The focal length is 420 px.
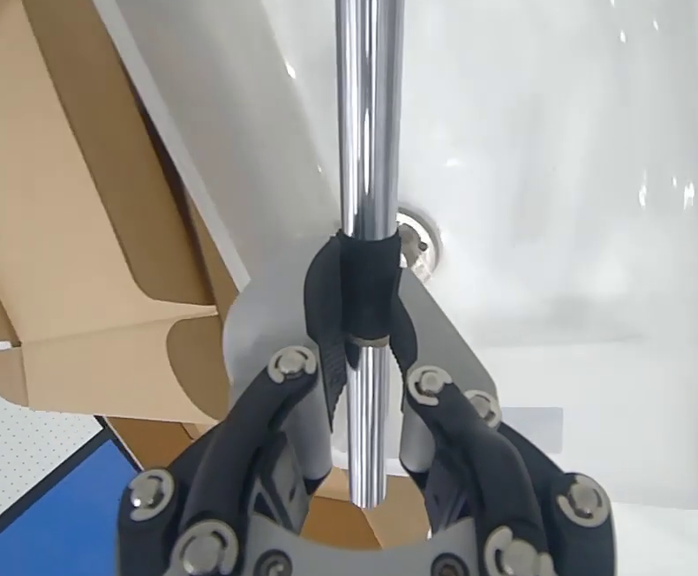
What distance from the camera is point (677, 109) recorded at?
180 millimetres

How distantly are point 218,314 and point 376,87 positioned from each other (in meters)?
0.167

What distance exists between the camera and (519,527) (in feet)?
0.213

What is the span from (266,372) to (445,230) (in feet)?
0.607

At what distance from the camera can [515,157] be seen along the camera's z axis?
218 millimetres

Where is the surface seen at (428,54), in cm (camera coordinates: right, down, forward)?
(4.0, -11.8, 21.1)

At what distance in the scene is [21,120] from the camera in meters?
0.218

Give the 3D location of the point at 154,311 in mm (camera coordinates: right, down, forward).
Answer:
(-103, 12, 220)

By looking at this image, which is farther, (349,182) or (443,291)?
(443,291)

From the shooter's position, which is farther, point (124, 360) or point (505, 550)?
point (124, 360)

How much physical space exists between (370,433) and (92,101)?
0.188 m

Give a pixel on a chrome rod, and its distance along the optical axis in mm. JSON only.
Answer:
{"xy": [368, 30], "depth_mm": 97}

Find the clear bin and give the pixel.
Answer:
[619, 164]

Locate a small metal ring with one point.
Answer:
(417, 243)

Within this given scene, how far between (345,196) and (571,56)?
0.475 feet

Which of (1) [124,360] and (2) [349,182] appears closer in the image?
(2) [349,182]

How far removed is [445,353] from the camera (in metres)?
0.103

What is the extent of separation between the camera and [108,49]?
192 millimetres

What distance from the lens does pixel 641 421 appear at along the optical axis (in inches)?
10.35

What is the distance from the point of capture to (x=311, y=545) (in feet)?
0.208
